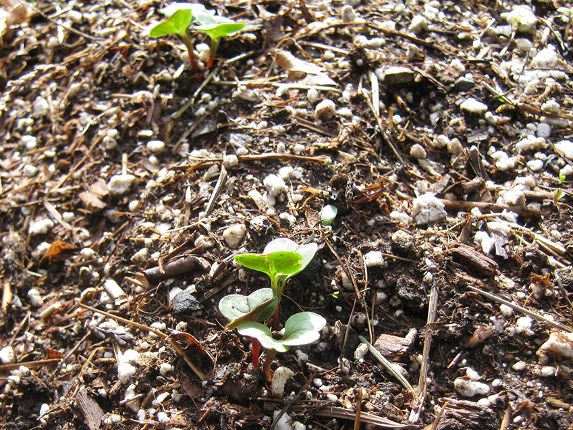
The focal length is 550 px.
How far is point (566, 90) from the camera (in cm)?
18.2
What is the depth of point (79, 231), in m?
0.187
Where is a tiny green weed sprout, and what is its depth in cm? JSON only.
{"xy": [291, 333], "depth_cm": 12.9}
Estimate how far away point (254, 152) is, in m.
0.178
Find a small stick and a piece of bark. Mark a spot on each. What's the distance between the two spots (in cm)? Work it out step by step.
Small stick: at (256, 158), depth ≈ 17.6 cm
Piece of bark: at (176, 268), depth ≈ 16.0 cm
Offset across the image ≈ 4.1 cm
Depth offset = 17.6 - 16.0 = 1.6 cm
Total distance = √(offset across the image² + depth offset²) = √(4.1² + 1.6²) = 4.4 cm
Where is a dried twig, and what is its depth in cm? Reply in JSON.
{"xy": [425, 355], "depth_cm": 14.2}
